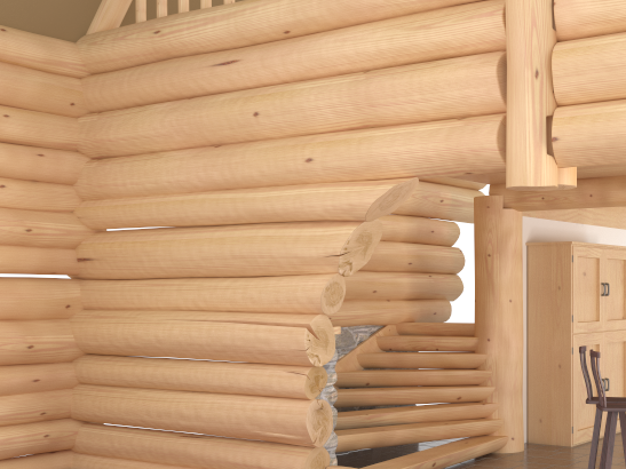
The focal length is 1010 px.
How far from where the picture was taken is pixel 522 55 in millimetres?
7450

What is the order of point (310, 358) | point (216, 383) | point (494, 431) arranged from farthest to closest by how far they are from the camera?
point (494, 431) > point (216, 383) > point (310, 358)

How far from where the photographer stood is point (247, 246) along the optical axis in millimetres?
9278

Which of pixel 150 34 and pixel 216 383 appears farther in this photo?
pixel 150 34

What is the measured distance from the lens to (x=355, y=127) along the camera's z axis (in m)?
8.68

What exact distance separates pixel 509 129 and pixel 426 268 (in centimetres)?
513

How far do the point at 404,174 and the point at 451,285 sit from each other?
4.82m

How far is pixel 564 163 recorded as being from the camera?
7417mm

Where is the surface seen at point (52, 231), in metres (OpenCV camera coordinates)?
(-2.60, -0.02, 10.45)

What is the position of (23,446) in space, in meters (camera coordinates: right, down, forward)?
(-2.84, 2.09, 10.13)

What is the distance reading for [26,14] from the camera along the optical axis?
1032 cm

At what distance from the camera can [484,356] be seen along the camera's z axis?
1127cm

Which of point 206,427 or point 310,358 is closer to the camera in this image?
point 310,358

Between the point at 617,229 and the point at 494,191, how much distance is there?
3.71m

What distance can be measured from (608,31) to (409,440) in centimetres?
467

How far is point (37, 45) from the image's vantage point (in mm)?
10428

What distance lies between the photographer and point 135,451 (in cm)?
1005

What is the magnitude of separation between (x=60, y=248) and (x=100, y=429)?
1899mm

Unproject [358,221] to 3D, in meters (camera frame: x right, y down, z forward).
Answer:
(0.39, -0.11, 8.68)

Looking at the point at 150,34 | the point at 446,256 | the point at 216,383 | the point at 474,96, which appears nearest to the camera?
the point at 474,96

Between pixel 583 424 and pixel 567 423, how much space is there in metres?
0.38

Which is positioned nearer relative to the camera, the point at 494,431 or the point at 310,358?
the point at 310,358

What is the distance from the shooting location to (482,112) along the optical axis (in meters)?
7.90
